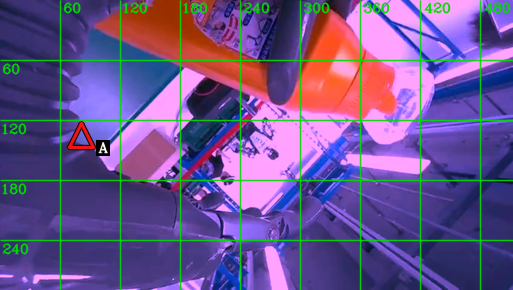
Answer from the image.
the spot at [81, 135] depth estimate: 644 millimeters.
